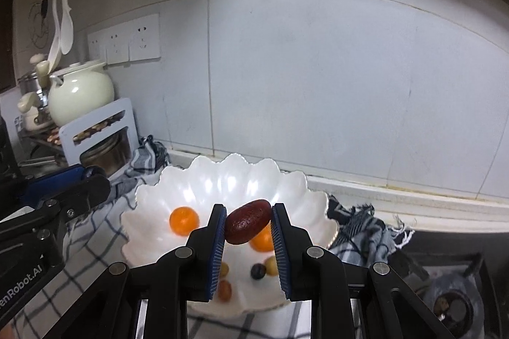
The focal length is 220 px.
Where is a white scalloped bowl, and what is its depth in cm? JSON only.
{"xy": [231, 182], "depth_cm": 38.9}
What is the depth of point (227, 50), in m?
0.34
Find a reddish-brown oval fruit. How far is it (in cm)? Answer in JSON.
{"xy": [249, 218], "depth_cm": 11.5}
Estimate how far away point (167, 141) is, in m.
0.48
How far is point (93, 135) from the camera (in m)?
0.34
